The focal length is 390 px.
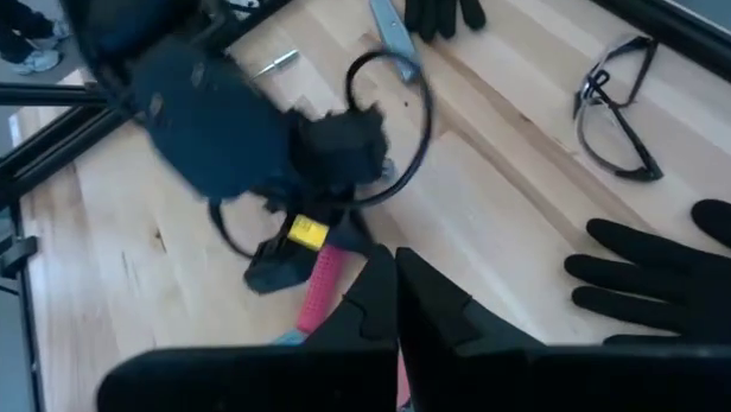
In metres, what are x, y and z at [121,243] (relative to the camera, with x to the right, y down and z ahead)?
(-0.295, 0.046, 0.460)

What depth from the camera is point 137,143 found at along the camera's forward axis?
52.1cm

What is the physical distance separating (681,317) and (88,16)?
419 millimetres

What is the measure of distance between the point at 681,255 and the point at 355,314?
1.051ft

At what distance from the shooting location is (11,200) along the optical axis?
0.54 metres

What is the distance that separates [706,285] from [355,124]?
274 millimetres

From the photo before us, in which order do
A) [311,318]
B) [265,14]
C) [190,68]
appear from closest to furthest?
[190,68], [311,318], [265,14]

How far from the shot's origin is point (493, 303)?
1.056ft

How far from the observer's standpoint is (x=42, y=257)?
19.28 inches

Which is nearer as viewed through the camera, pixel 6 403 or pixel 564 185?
pixel 564 185

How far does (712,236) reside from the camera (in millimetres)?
296

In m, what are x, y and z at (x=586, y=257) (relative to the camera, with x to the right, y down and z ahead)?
(0.174, 0.040, 0.304)

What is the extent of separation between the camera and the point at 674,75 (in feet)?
1.15

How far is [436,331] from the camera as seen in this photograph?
0.219ft

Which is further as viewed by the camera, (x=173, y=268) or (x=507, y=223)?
(x=173, y=268)

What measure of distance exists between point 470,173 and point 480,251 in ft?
0.25

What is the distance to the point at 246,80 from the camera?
0.613 ft
